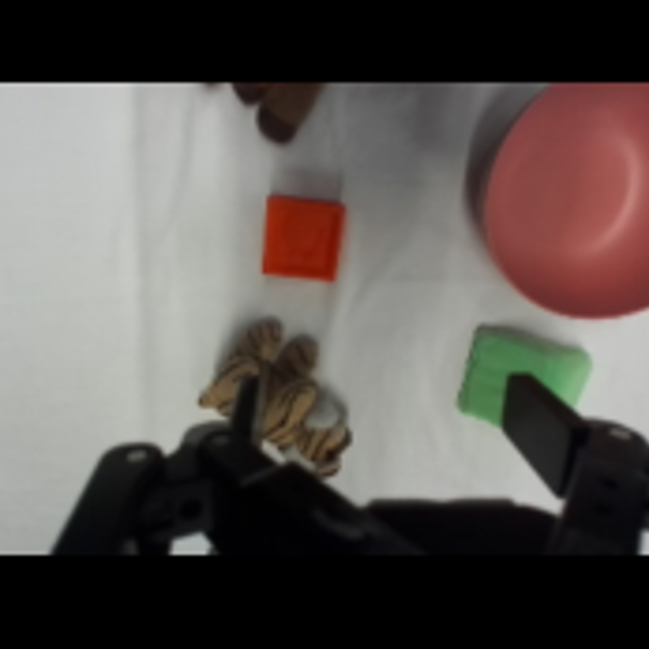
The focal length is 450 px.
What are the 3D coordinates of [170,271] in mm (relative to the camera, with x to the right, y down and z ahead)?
(-133, -46, 387)

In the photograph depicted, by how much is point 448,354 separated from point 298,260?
17.0 centimetres

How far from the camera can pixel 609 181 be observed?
1.212 feet

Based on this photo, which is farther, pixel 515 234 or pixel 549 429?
pixel 515 234

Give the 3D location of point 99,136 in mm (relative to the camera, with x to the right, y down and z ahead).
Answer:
(-179, -149, 353)

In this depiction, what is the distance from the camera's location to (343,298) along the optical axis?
397mm

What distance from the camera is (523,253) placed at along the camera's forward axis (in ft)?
1.248

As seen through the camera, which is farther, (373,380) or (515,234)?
(373,380)

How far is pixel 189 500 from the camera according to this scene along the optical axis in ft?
0.327

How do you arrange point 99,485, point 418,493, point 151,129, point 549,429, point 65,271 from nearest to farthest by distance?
1. point 99,485
2. point 549,429
3. point 151,129
4. point 65,271
5. point 418,493

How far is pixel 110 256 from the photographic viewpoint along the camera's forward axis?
1.252 ft

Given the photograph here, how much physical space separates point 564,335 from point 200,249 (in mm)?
328

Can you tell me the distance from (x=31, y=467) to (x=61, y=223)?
0.822ft

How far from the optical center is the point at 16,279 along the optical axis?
1.265ft

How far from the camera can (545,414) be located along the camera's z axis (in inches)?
4.99

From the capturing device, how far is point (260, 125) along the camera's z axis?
33.4cm

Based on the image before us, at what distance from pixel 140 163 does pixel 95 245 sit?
0.081 m

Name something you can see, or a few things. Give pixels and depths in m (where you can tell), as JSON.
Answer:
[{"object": "pink bowl", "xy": [605, 200], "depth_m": 0.374}, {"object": "green triangle", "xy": [523, 369]}, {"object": "cube", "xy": [301, 238], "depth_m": 0.333}]
